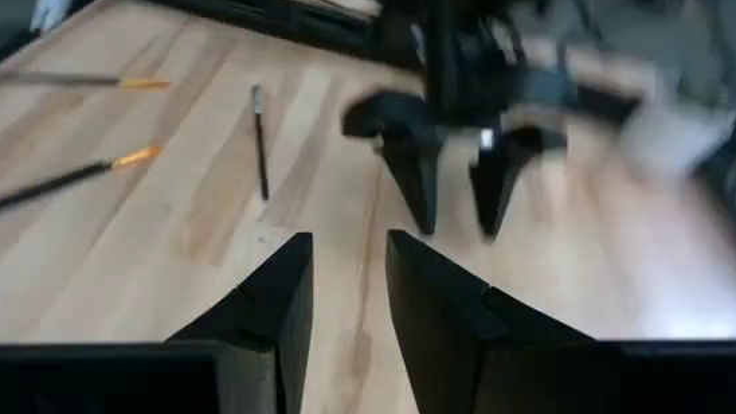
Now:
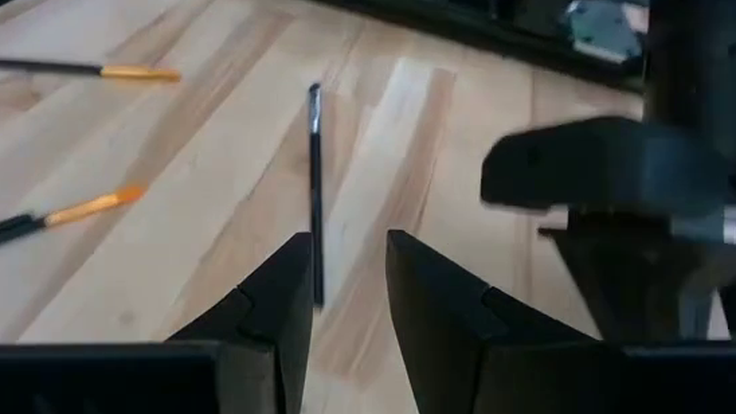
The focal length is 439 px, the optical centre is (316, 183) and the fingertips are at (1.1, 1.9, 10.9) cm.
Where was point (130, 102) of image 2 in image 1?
[141, 101]
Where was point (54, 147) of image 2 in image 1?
[101, 128]
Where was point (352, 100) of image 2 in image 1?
[280, 95]
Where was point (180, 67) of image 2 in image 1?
[169, 77]
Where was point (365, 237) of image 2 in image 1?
[292, 167]
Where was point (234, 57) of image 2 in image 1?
[202, 69]
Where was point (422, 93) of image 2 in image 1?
[324, 88]
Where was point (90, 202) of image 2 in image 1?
[136, 153]
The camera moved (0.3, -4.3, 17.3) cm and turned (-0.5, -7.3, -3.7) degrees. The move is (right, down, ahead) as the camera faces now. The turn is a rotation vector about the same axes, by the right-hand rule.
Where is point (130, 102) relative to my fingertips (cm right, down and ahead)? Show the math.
Same point in image 1: (141, 101)
Lens distortion: small
Corrected for the turn = (141, 101) rotated by (0.5, 7.3, 3.7) degrees = (208, 91)
Shift in x = 208 − 130 = 78 px
Pixels from centre = 208 − 316 = -108 px
Depth = (focal length × move right − pixels from centre × move ahead) ÷ shift = (439 × 0.3 − (-108) × 17.3) ÷ 78 = (131.7 − (-1868.4)) ÷ 78 = 2000.1 ÷ 78 = 25.6 cm
Right of the camera = (x − centre x) × depth ÷ focal length = (130 − 316) × 25.6 ÷ 439 = -10.8 cm
Down from the camera = (y − centre y) × depth ÷ focal length = (102 − 183) × 25.6 ÷ 439 = -4.7 cm
From the fingertips = (right, down, depth) − fingertips = (-10.8, -4.7, 25.6) − (1.1, 1.9, 10.9) = (-11.9, -6.6, 14.7) cm
Between the fingers? no
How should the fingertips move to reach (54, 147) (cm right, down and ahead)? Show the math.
Same point in image 1: (101, 128)
Lens distortion: small
Corrected for the turn = (101, 128) rotated by (0.5, 7.3, 3.7) degrees = (170, 116)
Shift in x = 170 − 54 = 116 px
Pixels from centre = 170 − 316 = -146 px
Depth = (focal length × move right − pixels from centre × move ahead) ÷ shift = (439 × 0.3 − (-146) × 17.3) ÷ 116 = (131.7 − (-2525.8)) ÷ 116 = 2657.5 ÷ 116 = 22.9 cm
Right of the camera = (x − centre x) × depth ÷ focal length = (54 − 316) × 22.9 ÷ 439 = -13.7 cm
Down from the camera = (y − centre y) × depth ÷ focal length = (147 − 183) × 22.9 ÷ 439 = -1.9 cm
From the fingertips = (right, down, depth) − fingertips = (-13.7, -1.9, 22.9) − (1.1, 1.9, 10.9) = (-14.8, -3.8, 12.0) cm
Between the fingers? no
